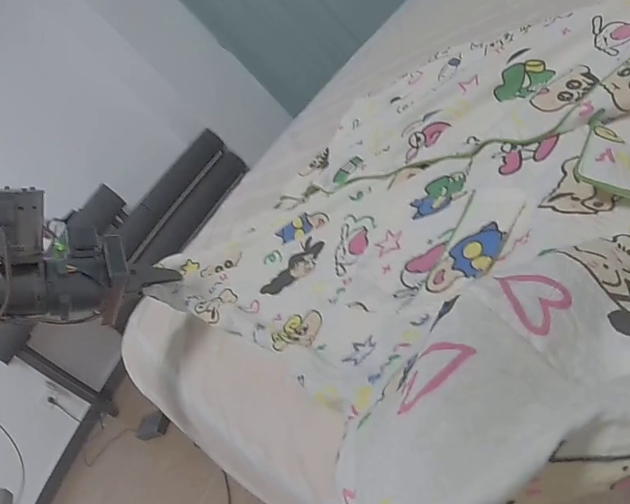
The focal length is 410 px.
**Find the distance between pixel 285,337 and the camera. Answer in meters. Leave out the unit.**
0.29

**Find the distance between pixel 169,103 and the camera. Answer in meters. Leave out the unit.**
2.30

**Find the distance between pixel 357,123 and the camera. Answer in meters. Leave out the unit.**
0.54

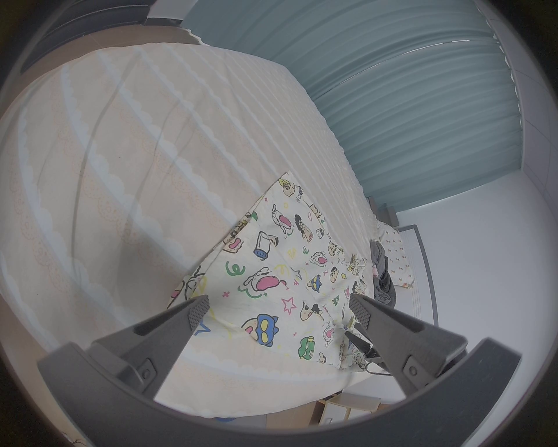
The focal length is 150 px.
**Find the distance between pixel 326,102 and the camera. Answer in meters. Leave out the unit.**
1.05

**Find the distance between pixel 394,166 and the camera. Answer in meters. Leave out the unit.**
1.27

**Find the distance between pixel 361,110 and the camera. Answer in meters. Leave out the unit.**
1.01

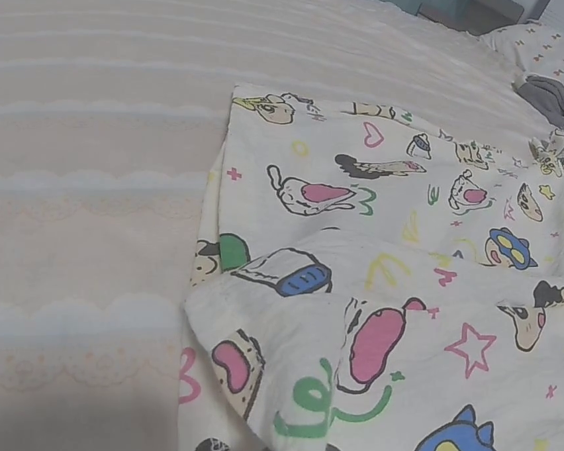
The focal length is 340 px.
**Find the distance between pixel 232,169 and the camera. Answer in meters. Leave out the unit.**
0.18

**Find the distance between pixel 146,293 and the camera. Answer in meters. Leave out the unit.**
0.13

**Find the distance between pixel 10,295 and the camera. Answer in meters. Leave out the unit.**
0.11

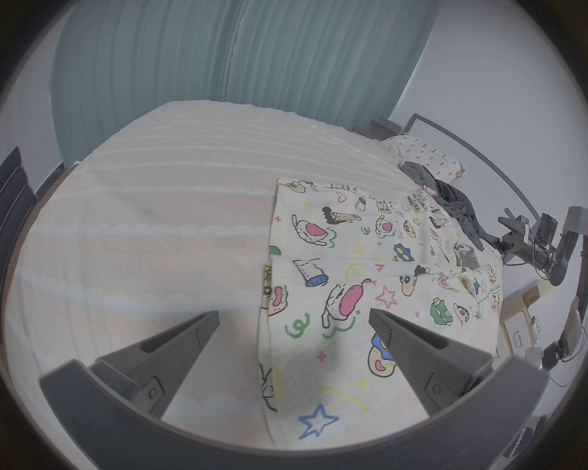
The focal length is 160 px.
**Find the distance between pixel 426,191 and the camera. Answer in meters. Leave out the unit.**
0.62

**Find the distance between pixel 339,190 and the camera. Answer in meters. Leave out the unit.**
0.27

**Find the distance between pixel 311,285 and the camera. Answer in meters. Leave out the unit.**
0.14

